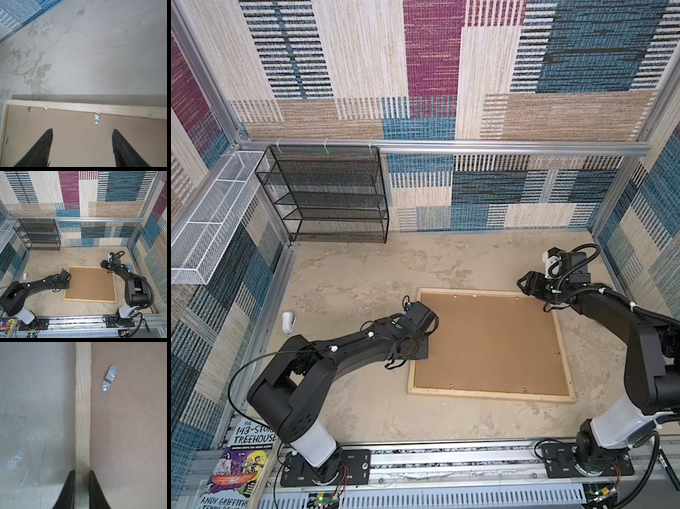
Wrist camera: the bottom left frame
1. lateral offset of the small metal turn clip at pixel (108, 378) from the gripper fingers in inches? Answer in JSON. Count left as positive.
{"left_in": -1.2}
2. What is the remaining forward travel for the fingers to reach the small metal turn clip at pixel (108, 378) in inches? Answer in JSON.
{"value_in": 1.8}
